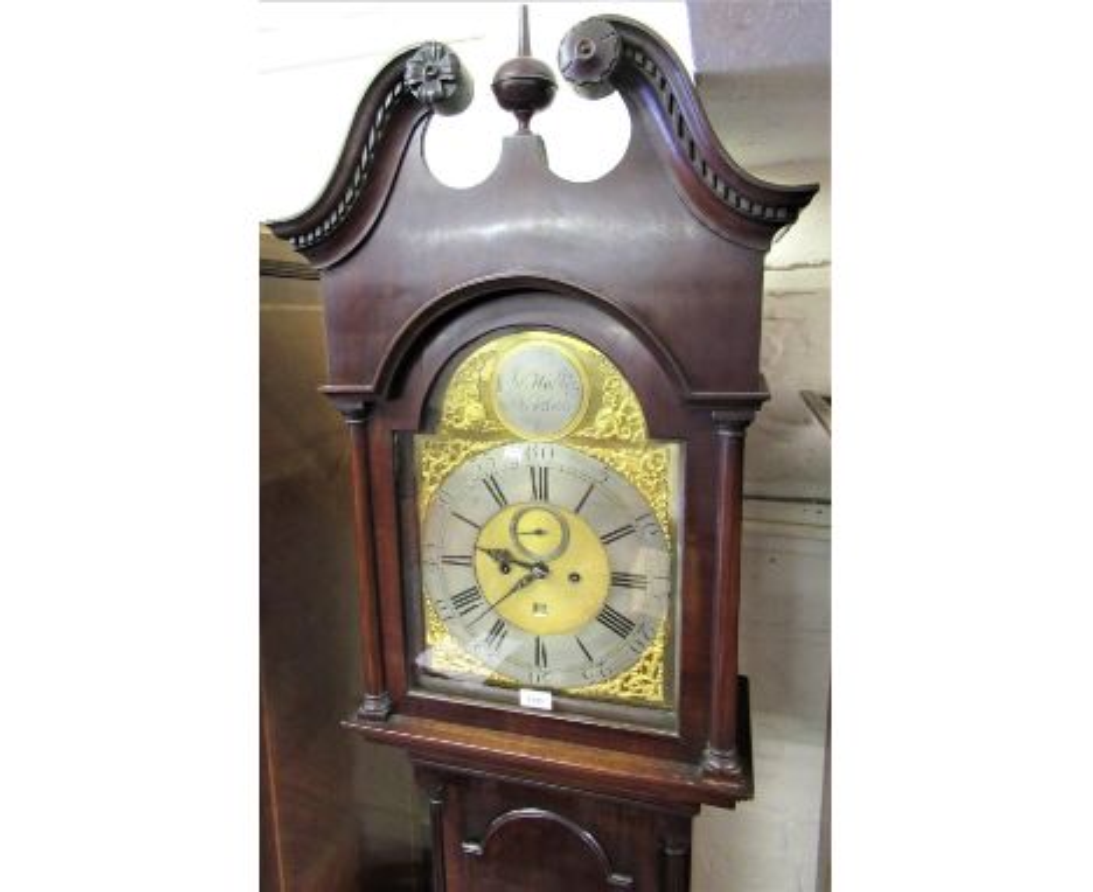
How far does the camera sit from the wooden column at [727, 589]? Answer in inches. A rough figure will do. Reply in plain English.
Maybe 34 inches.

How far off is the brass clock dial at [545, 531] from whoever took this picture? Answer in inches. A rough figure will do. Reply in plain English.
Approximately 37 inches.

I need to know which of the spot at pixel [433, 12] and the spot at pixel [732, 328] is farther from the camera. Reply in plain English.
The spot at pixel [433, 12], I'd say.

Tell me if the maker's name inscription is beyond 50 inches from the camera. True or false?
false

